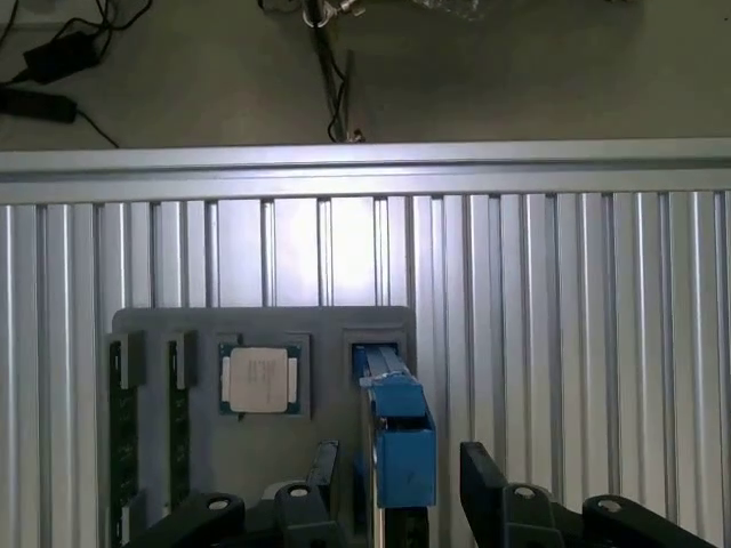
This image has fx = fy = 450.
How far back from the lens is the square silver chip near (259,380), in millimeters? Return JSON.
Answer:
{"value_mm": 286}
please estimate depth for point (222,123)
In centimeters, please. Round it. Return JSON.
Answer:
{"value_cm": 115}
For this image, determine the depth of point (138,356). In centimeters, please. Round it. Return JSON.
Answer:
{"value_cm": 29}
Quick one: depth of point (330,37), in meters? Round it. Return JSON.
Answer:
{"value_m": 0.41}
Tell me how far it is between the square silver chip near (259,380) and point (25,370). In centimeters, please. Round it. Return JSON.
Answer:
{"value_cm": 17}
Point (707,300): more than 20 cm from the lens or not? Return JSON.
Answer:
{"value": true}
